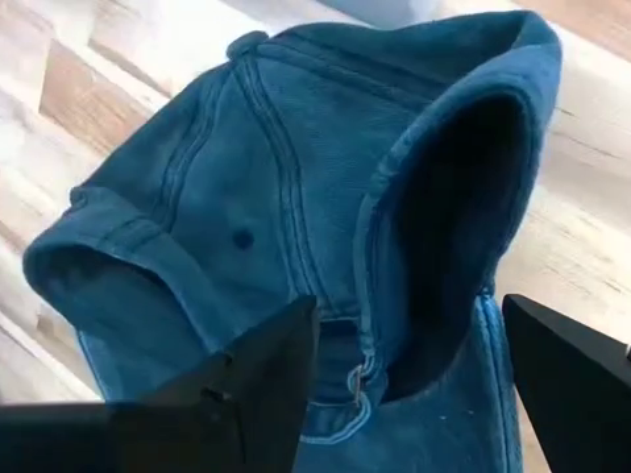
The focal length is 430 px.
how do i move the hand so it points straight at the blue hat at x=326, y=175, left/right and up/down
Reply in plain English.
In its own frame, the gripper should go toward the blue hat at x=326, y=175 by 2.8 cm to the left and 2.5 cm up.
How far forward is the blue hat at x=326, y=175, measured from the fingertips along where the gripper points? Reply in plain English.
The approach depth from the fingertips to the blue hat at x=326, y=175 is about 4.6 cm.
